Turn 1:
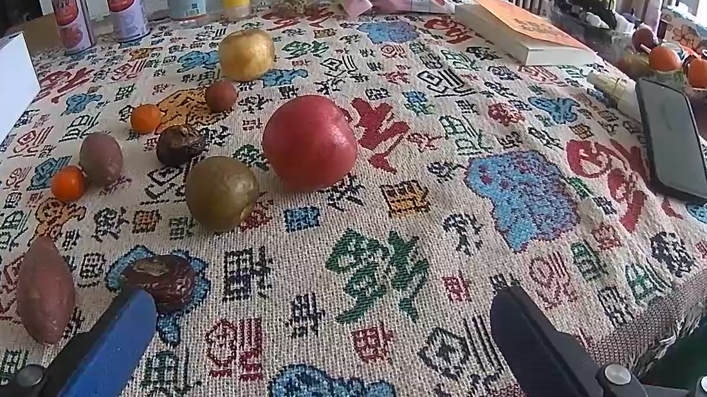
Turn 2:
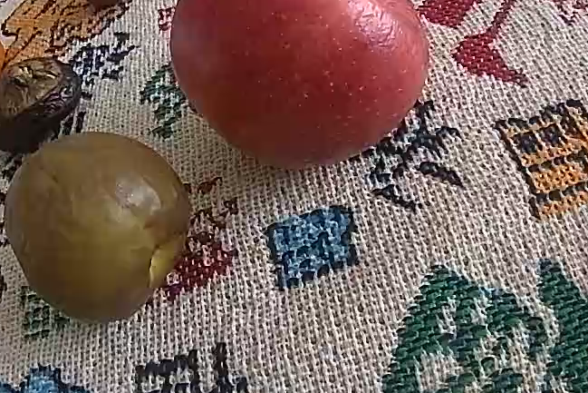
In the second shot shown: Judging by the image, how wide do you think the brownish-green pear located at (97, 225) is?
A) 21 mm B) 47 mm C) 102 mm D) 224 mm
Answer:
B
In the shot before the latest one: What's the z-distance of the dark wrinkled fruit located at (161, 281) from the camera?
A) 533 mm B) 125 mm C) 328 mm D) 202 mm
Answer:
D
